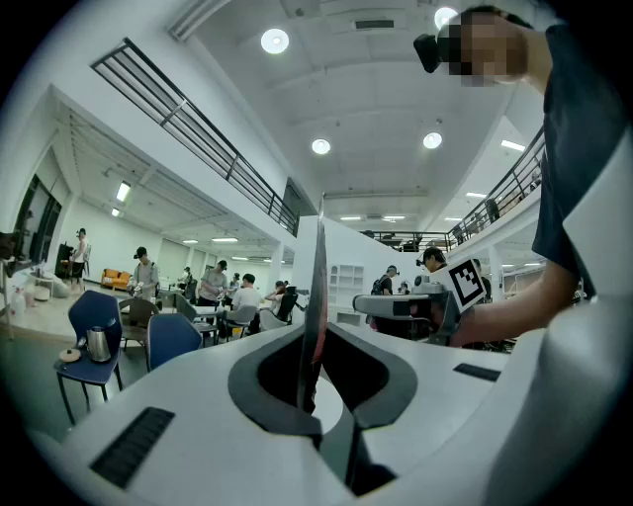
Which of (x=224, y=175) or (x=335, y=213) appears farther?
(x=335, y=213)

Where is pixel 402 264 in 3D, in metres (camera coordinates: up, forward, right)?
(-0.437, 4.529, 2.726)

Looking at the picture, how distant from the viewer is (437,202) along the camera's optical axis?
6452 millimetres

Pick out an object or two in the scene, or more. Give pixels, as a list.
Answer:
- packet (315,288)

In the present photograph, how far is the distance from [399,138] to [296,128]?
3.693m

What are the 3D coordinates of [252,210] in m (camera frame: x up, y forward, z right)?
(0.994, 3.461, -1.632)

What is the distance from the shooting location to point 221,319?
216.0 cm

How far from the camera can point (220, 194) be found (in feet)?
8.284

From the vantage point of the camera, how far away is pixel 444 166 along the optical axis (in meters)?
4.481

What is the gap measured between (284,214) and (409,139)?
543.8 cm

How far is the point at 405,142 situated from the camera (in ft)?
14.190

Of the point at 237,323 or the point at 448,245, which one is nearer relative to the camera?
the point at 237,323

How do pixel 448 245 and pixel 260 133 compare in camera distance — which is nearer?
pixel 260 133

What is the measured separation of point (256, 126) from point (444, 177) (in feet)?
24.247

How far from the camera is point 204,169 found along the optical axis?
209.4 cm

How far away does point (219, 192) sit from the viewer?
249.4cm

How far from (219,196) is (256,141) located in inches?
95.22

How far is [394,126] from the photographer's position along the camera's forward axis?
3.836m
